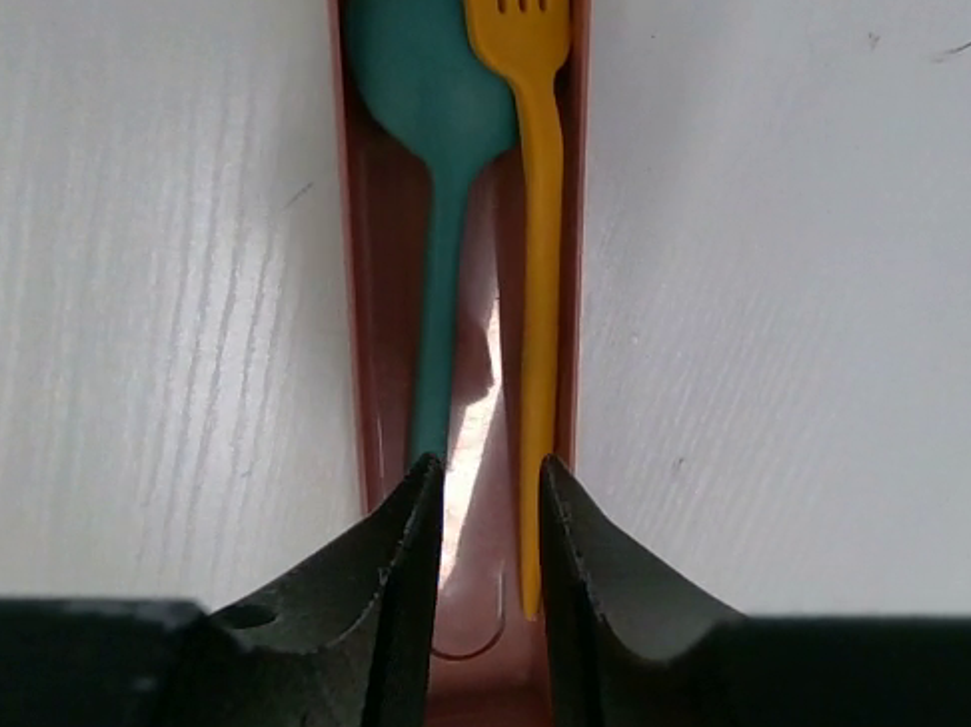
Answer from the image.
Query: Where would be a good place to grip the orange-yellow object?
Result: Around its long, thin handle.
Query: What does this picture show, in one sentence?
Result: It shows a teal spoon-like utensil and an orange-yellow fork lying in a narrow reddish-brown tray, with a dark gripper at the bottom.
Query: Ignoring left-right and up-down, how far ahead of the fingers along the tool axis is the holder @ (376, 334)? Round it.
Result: 3 cm forward.
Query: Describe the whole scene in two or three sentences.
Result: A long, narrow reddish-brown tray sits on a pale, slightly scuffed surface. Inside it lie a teal spoon-like utensil on the left and an orange-yellow fork on the right, both with their handles pointing toward the bottom of the picture. Two dark gripper fingers reach in from the bottom edge.
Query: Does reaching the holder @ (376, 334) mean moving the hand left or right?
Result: left
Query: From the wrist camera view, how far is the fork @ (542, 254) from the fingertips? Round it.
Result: About 4 cm.
